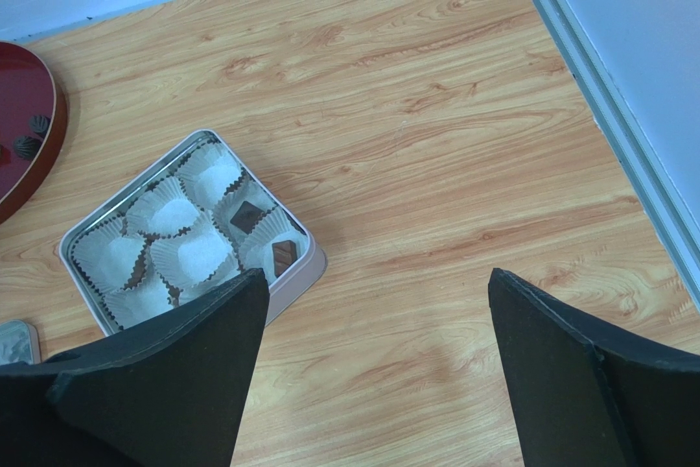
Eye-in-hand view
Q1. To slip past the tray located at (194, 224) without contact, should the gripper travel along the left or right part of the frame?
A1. right

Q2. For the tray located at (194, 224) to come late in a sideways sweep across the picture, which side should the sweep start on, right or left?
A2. right

